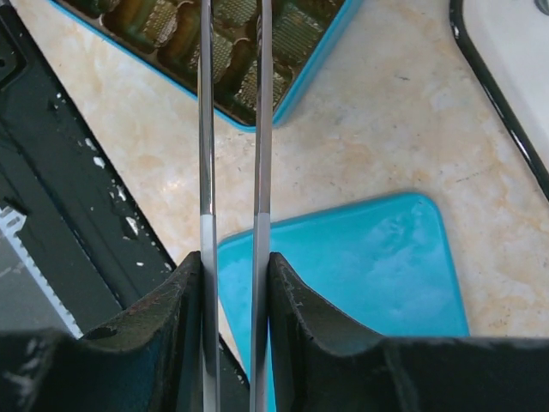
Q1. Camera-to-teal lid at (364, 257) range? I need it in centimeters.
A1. 29.5 cm.

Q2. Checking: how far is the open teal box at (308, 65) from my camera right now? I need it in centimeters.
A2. 21.8 cm.

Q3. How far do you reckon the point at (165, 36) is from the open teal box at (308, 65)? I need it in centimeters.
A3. 10.1 cm.

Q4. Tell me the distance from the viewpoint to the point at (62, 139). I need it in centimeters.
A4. 30.5 cm.

